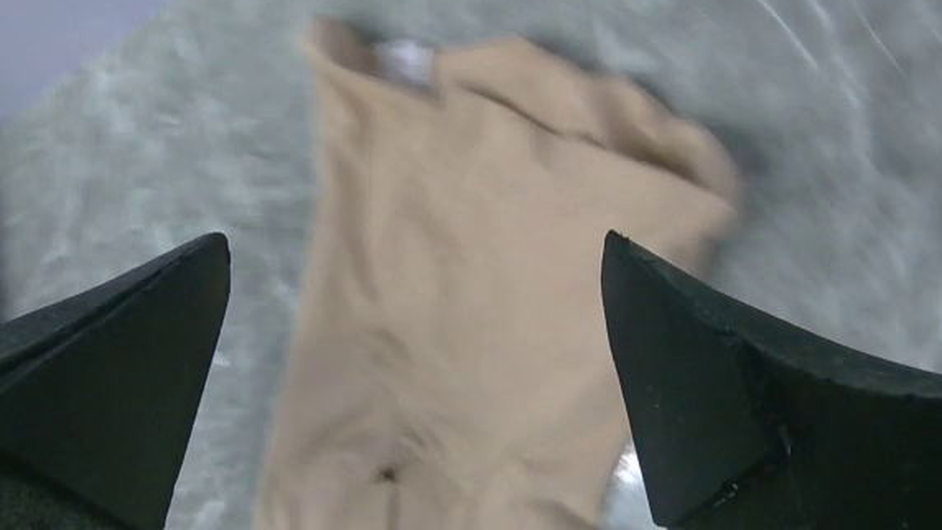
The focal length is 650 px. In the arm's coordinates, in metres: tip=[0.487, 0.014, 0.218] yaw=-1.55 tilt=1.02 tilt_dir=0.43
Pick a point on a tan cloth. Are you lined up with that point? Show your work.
Tan cloth: pixel (448, 437)
Going straight down, the gripper lands at: (629, 218)
Error right in the image ≈ -0.111 m
Error up in the image ≈ -0.129 m
Image right, in the arm's axes = (cos(yaw), sin(yaw)) = (cos(-1.55), sin(-1.55)) = (0.021, -1.000)
Image up, in the arm's axes = (-sin(yaw), cos(yaw)) = (1.000, 0.021)
Move = error right × image right + error up × image up = -0.111 × (0.021, -1.000) + (-0.129) × (1.000, 0.021) = (-0.131, 0.108) m
New position = tip + move = (0.487, 0.014) + (-0.131, 0.108) = (0.356, 0.122) m
Distance to move = √((-0.131)² + 0.108²) = 0.170 m
Lined up (within 0.02 m)? 0.170 ≥ 0.02, so no
